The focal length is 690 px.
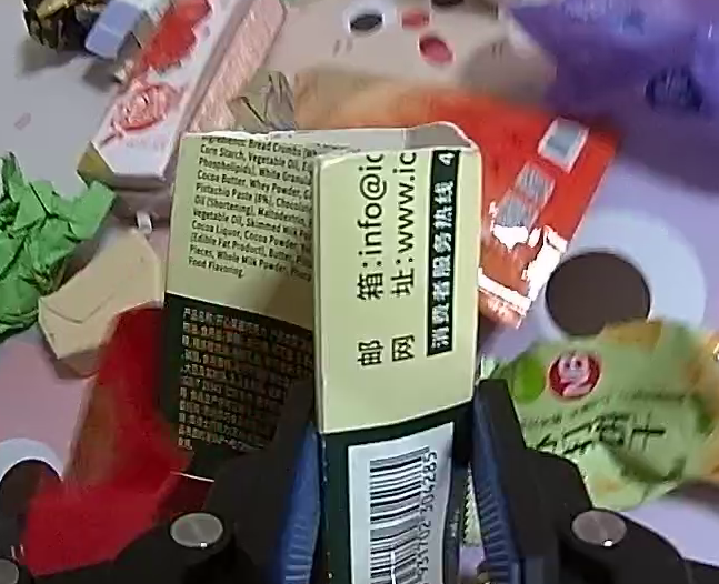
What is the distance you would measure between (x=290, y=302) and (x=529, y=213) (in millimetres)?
115

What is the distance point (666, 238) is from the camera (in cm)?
24.1

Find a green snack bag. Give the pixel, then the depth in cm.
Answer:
(665, 418), 19.5 cm

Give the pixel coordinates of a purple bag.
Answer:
[687,40]

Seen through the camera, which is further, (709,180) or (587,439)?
(709,180)

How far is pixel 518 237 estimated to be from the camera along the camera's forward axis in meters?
0.226

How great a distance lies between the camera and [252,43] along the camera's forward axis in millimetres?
319

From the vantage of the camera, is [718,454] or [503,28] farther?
[503,28]

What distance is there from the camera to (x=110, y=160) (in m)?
0.277

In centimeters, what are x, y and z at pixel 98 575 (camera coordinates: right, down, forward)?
(-3.4, 3.8, 7.9)

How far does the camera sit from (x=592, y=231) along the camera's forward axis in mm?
251

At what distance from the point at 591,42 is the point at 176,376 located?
0.197 metres

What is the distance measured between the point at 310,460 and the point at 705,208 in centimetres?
20.7

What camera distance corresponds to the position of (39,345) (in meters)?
0.290

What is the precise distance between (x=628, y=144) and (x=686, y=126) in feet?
0.088

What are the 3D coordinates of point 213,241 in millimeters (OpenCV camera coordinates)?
(-34, -11, 156)

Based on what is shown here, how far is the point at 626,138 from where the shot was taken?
0.871ft

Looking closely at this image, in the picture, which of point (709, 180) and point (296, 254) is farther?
point (709, 180)

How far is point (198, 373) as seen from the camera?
0.163 meters
